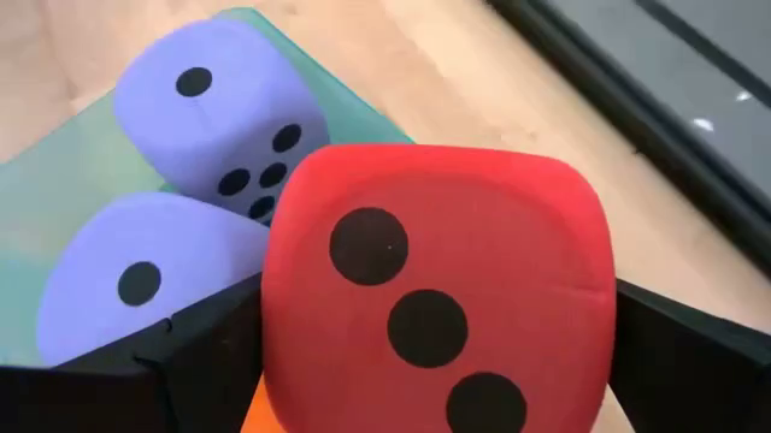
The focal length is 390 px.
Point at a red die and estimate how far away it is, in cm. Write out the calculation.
Location: (439, 289)
Opposite edges: (263, 288), (614, 288)
Apparent span = 614 - 263 = 351 px
True span: about 7.4 cm
Distance = focal length * true span / apparent span = 390 * 7.4 / 351 = 8.2 cm
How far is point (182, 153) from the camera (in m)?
0.160
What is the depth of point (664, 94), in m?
0.242
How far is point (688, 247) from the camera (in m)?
0.214
